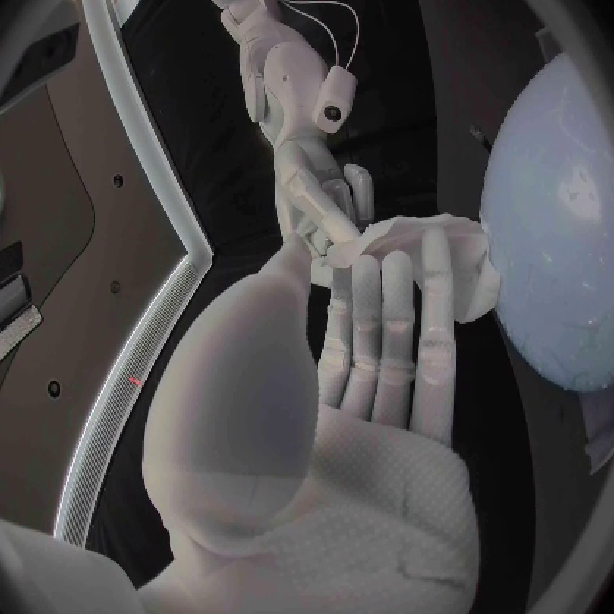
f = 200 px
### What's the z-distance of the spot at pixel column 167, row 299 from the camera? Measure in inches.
48.3 inches

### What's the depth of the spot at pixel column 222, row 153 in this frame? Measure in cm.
108.5 centimeters

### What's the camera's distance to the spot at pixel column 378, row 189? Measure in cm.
106.8 centimeters

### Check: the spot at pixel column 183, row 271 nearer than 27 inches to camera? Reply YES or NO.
NO

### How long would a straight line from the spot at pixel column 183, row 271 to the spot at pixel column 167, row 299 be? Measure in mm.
228 millimeters

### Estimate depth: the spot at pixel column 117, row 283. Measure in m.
0.875 meters

